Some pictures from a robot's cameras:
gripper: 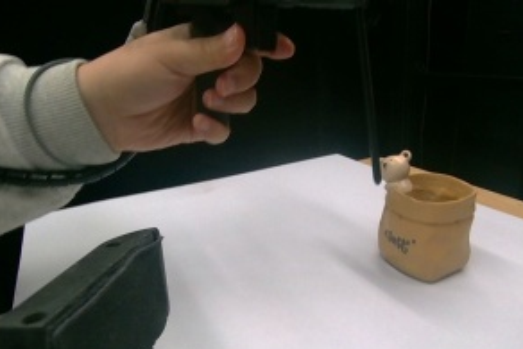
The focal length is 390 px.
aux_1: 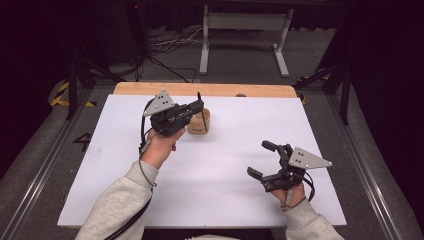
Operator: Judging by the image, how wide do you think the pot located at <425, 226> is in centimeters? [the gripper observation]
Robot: Looks like 7.7 centimetres.
